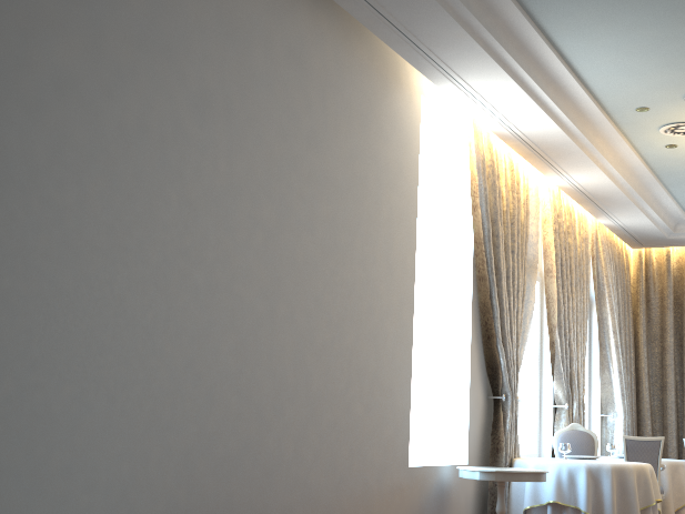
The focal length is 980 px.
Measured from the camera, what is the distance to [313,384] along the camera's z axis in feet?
22.9

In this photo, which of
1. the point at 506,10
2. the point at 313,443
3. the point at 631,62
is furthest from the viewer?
the point at 631,62

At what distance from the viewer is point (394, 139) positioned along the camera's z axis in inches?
328

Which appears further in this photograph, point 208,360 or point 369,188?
point 369,188

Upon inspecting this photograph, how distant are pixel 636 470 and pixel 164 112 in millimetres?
6087

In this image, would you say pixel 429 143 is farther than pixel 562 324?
No

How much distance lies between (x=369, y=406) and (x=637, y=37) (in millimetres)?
3714

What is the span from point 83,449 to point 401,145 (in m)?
4.34

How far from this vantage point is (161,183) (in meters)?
5.61

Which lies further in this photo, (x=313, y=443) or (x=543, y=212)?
(x=543, y=212)

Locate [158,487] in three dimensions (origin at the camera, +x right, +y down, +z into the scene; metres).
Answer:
(-1.01, 1.27, 5.46)

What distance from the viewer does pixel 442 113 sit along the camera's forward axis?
368 inches

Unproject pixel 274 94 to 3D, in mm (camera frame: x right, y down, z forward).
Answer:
(-453, -1092, 6693)

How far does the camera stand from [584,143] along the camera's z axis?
33.6 feet

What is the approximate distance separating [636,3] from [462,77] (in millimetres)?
1614

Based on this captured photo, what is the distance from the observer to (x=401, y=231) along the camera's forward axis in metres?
8.37

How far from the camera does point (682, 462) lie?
11667 mm

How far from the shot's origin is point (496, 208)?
10.0 metres

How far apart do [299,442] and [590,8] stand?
155 inches

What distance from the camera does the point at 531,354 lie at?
40.3ft

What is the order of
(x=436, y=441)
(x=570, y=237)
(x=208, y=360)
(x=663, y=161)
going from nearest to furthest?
(x=208, y=360) → (x=436, y=441) → (x=663, y=161) → (x=570, y=237)

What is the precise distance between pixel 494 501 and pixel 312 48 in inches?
193

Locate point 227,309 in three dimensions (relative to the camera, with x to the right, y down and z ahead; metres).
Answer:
(-0.71, 0.32, 6.10)
